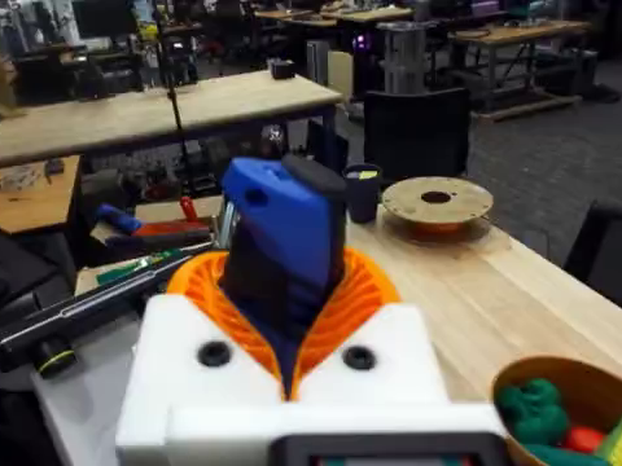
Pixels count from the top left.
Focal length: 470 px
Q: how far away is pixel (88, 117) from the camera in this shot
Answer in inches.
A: It's 81.6 in away.
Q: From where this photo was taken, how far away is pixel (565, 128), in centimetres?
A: Maybe 363.4 cm.
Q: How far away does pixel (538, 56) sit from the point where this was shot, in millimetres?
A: It's roughly 4201 mm from the lens.
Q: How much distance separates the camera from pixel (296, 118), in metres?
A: About 1.959 m from the camera.
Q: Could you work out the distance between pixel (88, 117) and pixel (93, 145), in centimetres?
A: roughly 42.3 cm
